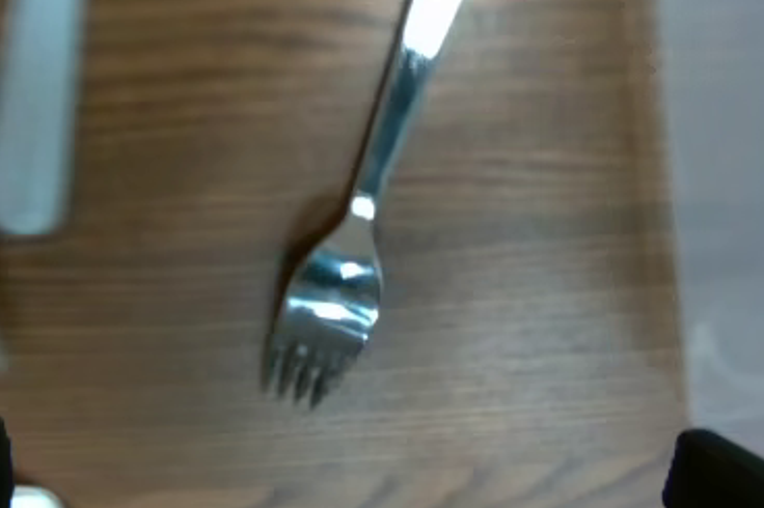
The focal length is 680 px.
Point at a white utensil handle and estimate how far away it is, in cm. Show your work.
Pixel: (23, 171)
Edges: (5, 29), (81, 38)
Size in pixels = sqrt((81 - 5)^2 + (38 - 29)^2) = 77 px
Actual size: about 2.1 cm
Depth = focal length * actual size / size in pixels = 680 * 2.1 / 77 = 18.5 cm
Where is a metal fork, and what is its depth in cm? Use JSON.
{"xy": [333, 289], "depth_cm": 20.1}
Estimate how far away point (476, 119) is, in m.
0.19
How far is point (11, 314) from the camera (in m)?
0.21
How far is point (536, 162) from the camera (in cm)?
19.1
